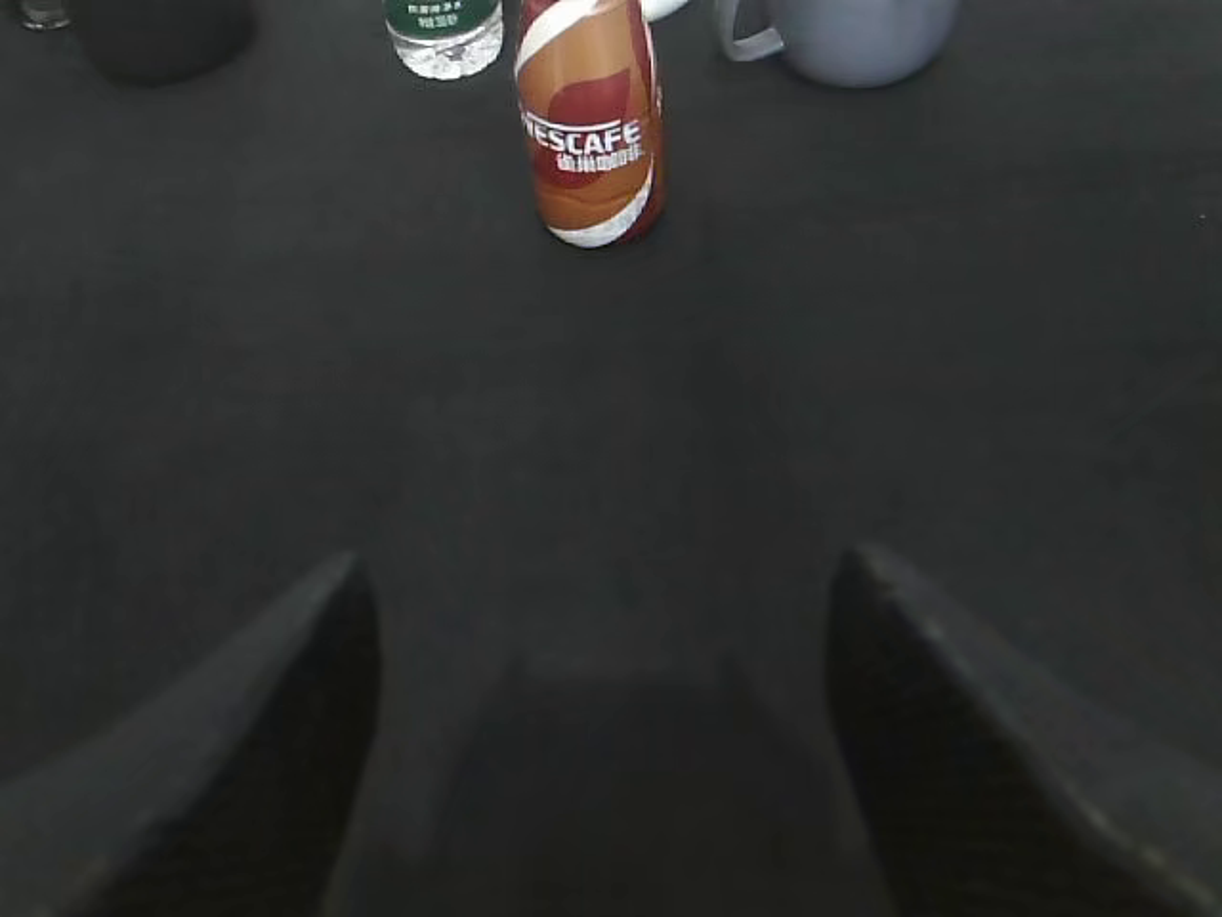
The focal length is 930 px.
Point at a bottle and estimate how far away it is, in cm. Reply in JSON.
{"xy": [590, 125], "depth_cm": 31.4}
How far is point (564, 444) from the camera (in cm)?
31.0
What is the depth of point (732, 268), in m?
0.352
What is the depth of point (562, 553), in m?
0.284
